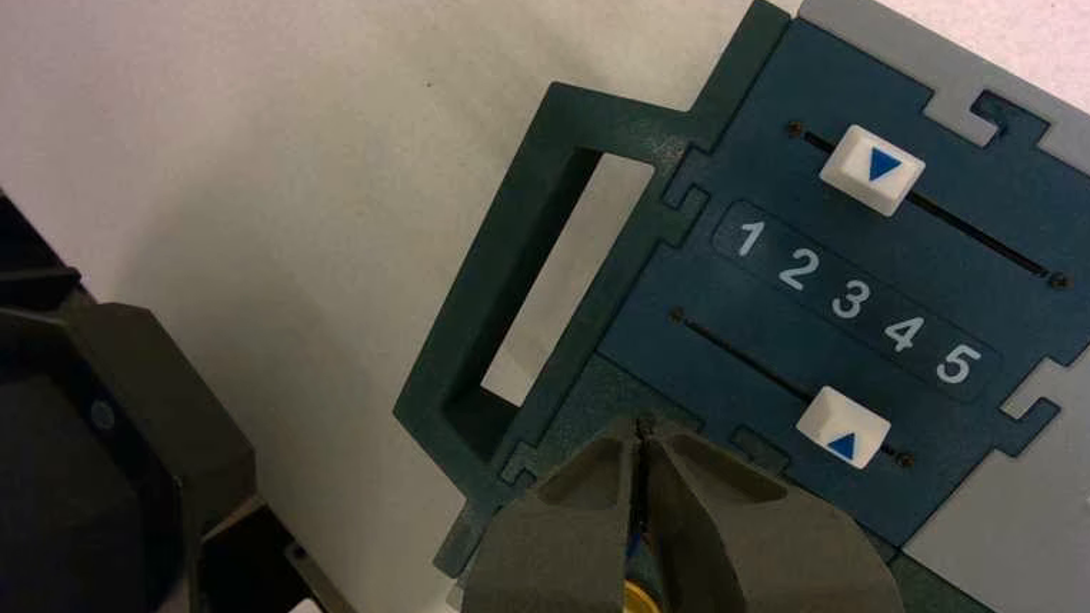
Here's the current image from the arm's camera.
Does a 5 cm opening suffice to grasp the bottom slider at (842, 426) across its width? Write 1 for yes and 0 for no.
1
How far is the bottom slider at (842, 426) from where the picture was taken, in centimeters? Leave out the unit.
14.8
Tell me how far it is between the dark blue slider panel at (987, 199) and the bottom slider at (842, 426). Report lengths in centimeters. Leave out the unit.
6.3
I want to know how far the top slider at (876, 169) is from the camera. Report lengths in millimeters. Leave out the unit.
132
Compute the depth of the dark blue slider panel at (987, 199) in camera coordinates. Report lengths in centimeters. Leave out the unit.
14.0
